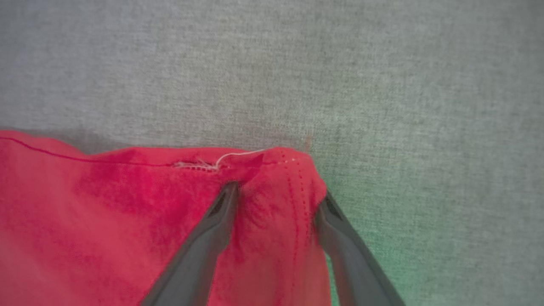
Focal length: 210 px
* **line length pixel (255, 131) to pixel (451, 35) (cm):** 10.1
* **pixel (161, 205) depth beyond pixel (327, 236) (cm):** 2.3
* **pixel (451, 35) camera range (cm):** 9.2
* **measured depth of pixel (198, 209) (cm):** 9.8
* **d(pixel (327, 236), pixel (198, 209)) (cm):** 5.9
